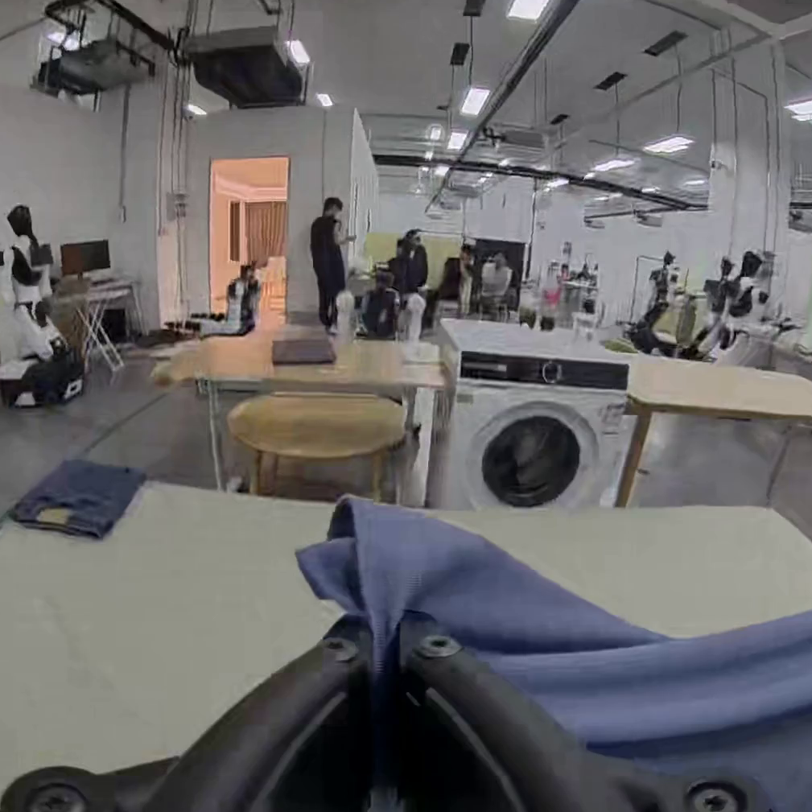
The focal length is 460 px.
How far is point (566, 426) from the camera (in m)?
1.413
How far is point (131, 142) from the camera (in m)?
4.632
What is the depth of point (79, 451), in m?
2.373
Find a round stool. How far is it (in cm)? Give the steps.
Location: (274, 426)
Opposite edges: (239, 441), (392, 448)
Span in the image = √((392 − 239)² + (448 − 441)²) = 153 px
True span ≈ 57.4 cm
Depth = focal length × true span / span in the image = 460 × 57.4 / 153 = 172.6 cm
